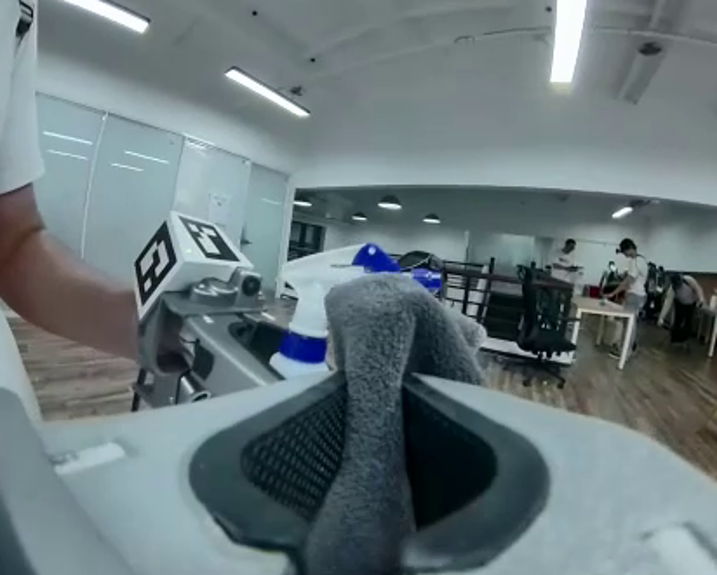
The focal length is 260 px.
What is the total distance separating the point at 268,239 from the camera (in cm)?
439.4

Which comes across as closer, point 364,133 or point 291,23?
point 291,23

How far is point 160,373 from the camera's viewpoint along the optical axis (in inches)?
6.99

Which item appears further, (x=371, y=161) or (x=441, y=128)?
(x=371, y=161)

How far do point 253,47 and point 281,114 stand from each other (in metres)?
1.359

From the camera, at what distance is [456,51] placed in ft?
7.130

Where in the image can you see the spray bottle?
(310,311)

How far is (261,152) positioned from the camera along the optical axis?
379.2cm

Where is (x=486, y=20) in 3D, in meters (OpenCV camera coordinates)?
(1.259, -2.610, 1.613)

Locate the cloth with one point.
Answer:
[378, 420]

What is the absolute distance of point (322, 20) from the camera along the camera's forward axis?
2.015 m

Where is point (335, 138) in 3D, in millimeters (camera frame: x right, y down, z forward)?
(-416, -2412, 3857)

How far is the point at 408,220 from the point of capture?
5.295 m

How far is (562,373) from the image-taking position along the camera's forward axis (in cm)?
240.9

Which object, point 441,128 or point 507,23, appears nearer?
point 507,23

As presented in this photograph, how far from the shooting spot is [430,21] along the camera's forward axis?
1.832 metres

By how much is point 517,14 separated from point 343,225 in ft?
16.397

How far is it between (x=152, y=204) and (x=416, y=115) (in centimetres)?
373.3

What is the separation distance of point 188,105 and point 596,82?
5.209m
